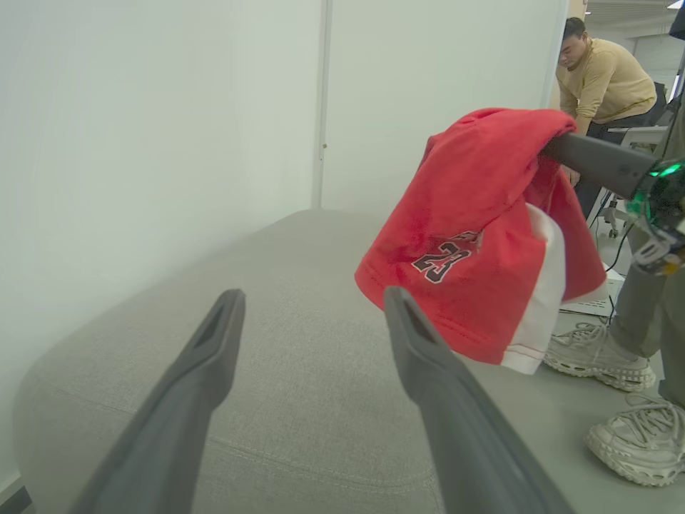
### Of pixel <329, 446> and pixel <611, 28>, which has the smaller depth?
That's pixel <329, 446>.

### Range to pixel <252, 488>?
I'd say 12.1 inches.

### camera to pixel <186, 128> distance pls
It's roughly 31.2 inches from the lens.

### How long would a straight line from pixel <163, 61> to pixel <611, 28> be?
Straight line: 168.2 inches.

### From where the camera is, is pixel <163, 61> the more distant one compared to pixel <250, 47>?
no

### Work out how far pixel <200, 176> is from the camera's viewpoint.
Pixel <200, 176> sits about 34.6 inches away.

